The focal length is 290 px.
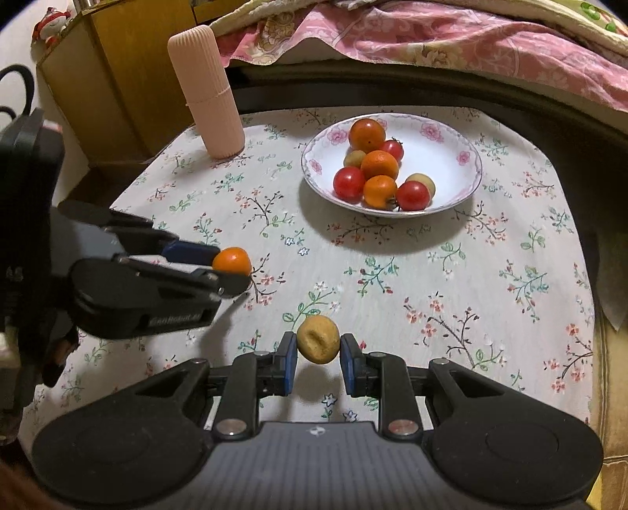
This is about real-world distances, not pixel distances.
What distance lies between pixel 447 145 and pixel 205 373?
1.057 ft

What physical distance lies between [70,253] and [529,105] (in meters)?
0.494

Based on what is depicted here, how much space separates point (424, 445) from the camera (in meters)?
0.052

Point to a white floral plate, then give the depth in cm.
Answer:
(443, 156), 28.5 cm

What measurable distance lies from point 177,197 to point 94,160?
87.2 cm

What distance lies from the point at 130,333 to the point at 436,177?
0.960 feet

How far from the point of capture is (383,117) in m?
0.317

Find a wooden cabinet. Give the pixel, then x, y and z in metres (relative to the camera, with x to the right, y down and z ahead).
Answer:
[114,86], at (-0.523, -0.478, 0.495)

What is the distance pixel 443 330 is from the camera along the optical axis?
0.638 feet

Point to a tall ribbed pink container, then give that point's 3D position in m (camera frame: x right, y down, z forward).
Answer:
(207, 90), at (-0.132, -0.218, 0.282)

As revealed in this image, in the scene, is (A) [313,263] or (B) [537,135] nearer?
(A) [313,263]

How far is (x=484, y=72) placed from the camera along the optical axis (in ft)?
0.880

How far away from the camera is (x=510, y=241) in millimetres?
223

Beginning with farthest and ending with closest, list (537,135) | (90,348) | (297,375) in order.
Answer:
(537,135) → (90,348) → (297,375)

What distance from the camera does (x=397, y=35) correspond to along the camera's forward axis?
0.270 metres

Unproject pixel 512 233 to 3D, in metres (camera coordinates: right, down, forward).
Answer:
(0.180, -0.036, 0.226)

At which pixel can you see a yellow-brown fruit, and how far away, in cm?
(318, 339), 13.9 cm

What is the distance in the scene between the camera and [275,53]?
0.332 meters

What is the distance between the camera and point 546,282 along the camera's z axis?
19.1cm

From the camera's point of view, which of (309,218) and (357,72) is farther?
(357,72)

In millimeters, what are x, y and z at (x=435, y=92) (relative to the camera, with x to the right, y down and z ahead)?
(152, -236, 307)
